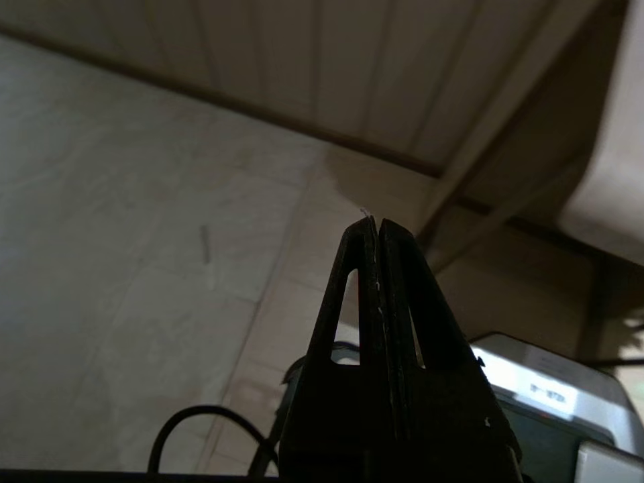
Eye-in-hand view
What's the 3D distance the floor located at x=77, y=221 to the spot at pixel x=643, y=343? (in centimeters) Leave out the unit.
136.5
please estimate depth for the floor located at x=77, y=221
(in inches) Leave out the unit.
42.4
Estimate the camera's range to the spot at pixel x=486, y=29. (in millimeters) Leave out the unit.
662
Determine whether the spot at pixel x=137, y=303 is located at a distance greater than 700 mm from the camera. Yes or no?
Yes
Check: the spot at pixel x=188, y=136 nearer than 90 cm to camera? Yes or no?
No
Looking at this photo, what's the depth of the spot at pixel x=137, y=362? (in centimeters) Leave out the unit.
98.9
